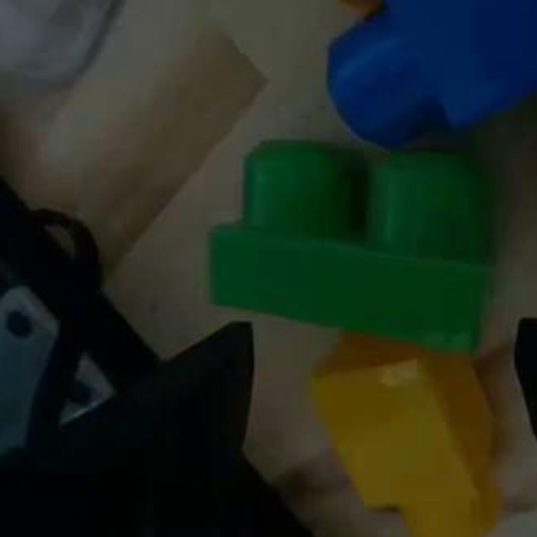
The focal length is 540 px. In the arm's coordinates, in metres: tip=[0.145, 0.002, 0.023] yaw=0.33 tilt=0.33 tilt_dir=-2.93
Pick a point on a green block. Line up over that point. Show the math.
Green block: pixel (354, 244)
Spot straight below the gripper: (402, 320)
Error right in the image ≈ -0.012 m
Error up in the image ≈ 0.016 m
Image right, in the arm's axes = (cos(yaw), sin(yaw)) = (cos(0.33), sin(0.33)) = (0.946, 0.324)
Image up, in the arm's axes = (-sin(yaw), cos(yaw)) = (-0.324, 0.946)
Move = error right · image right + error up · image up = -0.012 · (0.946, 0.324) + 0.016 · (-0.324, 0.946) = (-0.017, 0.011) m
New position = tip + move = (0.145, 0.002) + (-0.017, 0.011) = (0.128, 0.013) m
Length of the move = √((-0.017)² + 0.011²) = 0.02025 m
Lined up already (within 0.02 m)? 0.02025 ≥ 0.02, so no
